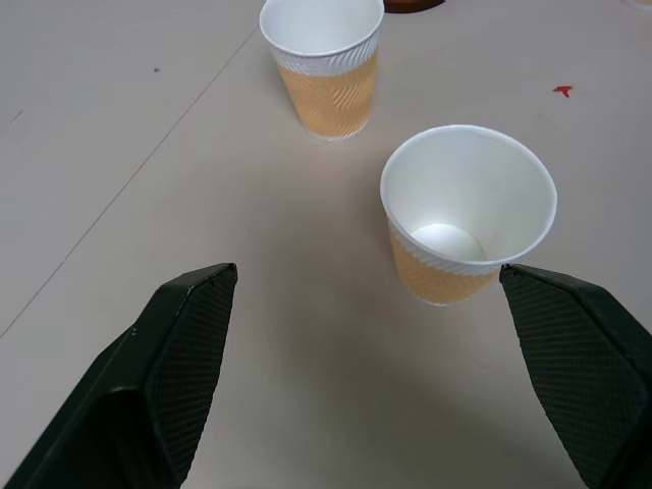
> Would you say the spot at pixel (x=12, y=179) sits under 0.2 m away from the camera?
no
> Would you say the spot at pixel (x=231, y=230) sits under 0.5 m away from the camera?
yes
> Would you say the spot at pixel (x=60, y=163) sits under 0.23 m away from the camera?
no
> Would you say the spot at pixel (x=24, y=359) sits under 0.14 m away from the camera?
no
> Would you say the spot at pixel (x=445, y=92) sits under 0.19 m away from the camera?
no
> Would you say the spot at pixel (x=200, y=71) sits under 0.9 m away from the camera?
yes
